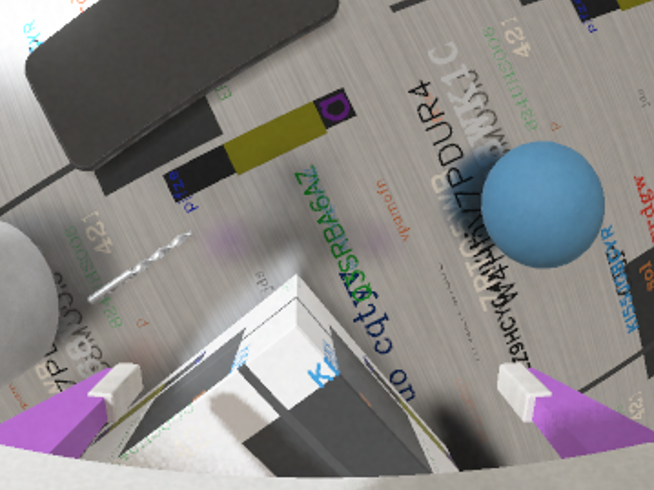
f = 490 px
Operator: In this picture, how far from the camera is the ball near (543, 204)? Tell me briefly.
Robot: 0.179 metres or so.
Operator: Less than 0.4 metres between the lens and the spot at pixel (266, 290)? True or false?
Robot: true
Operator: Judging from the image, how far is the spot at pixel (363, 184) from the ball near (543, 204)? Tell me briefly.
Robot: roughly 0.084 metres
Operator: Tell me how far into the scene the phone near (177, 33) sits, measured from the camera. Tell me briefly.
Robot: I'd estimate 0.205 metres.
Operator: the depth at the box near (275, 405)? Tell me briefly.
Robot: Roughly 0.154 metres from the viewpoint.
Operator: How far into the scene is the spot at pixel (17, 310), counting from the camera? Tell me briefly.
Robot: Roughly 0.186 metres from the viewpoint.
